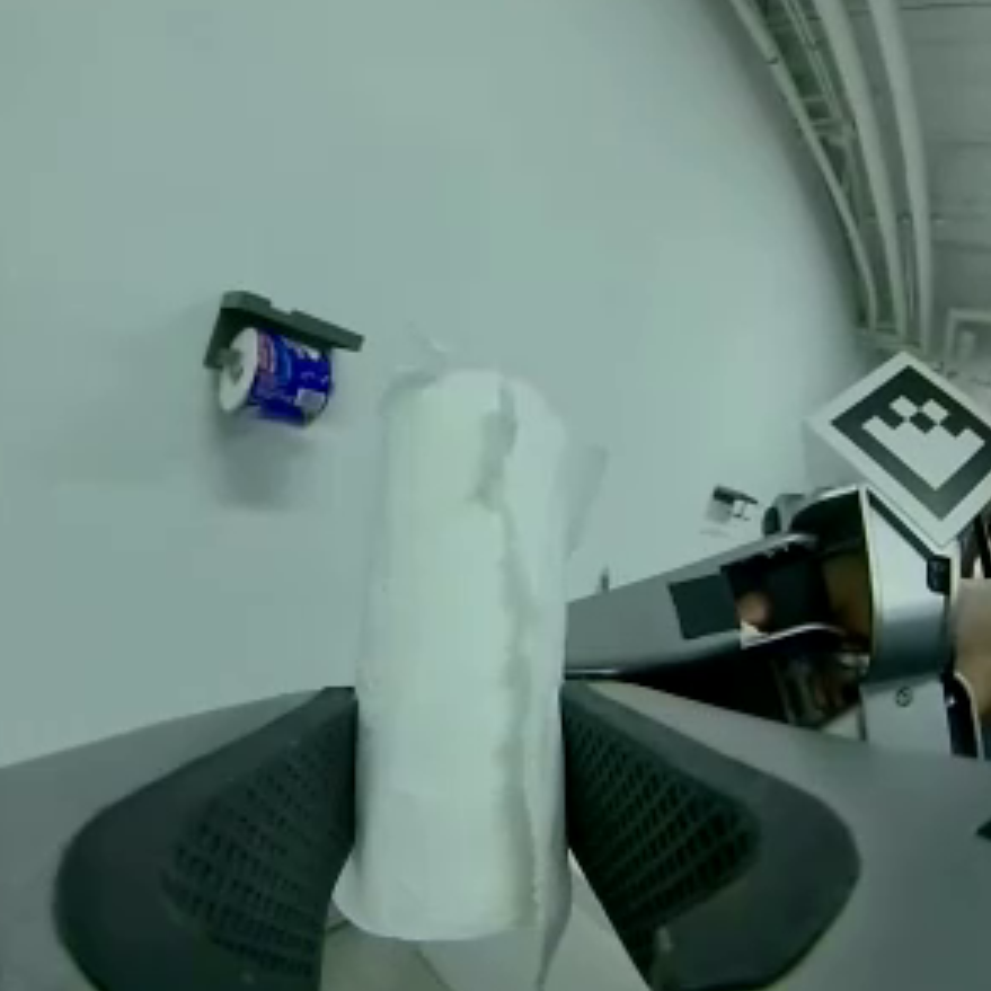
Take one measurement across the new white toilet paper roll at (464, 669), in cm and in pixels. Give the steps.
True span: about 4.0 cm
Opposite edges: (360, 659), (562, 680)
Span in the image = sqrt((562 - 360)^2 + (680 - 659)^2) = 203 px
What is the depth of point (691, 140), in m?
1.200
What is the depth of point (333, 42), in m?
0.604
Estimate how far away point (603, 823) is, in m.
0.075
